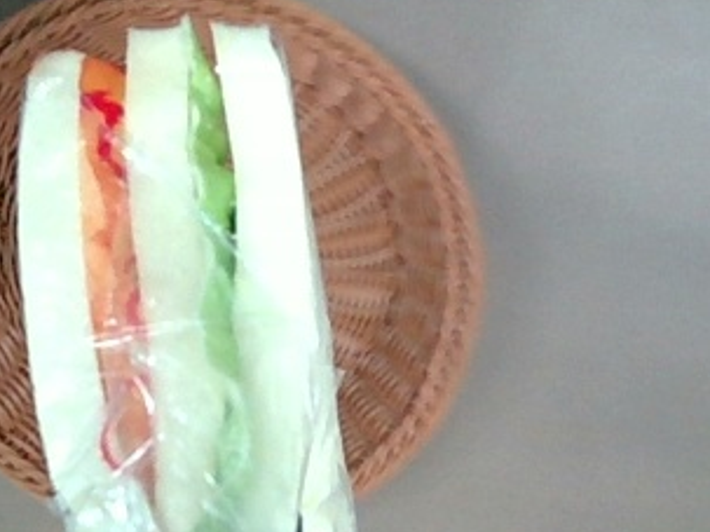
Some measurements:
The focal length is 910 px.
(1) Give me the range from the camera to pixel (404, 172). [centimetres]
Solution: Roughly 44.7 cm.
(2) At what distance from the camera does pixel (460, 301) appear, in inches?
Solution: Roughly 17.5 in.
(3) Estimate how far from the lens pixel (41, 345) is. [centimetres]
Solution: Close to 13.3 cm.
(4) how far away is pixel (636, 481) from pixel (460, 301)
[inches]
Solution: ~7.1 in
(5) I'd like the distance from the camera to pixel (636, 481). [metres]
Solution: Estimated at 0.537 m.
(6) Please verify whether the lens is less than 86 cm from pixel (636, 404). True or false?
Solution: True
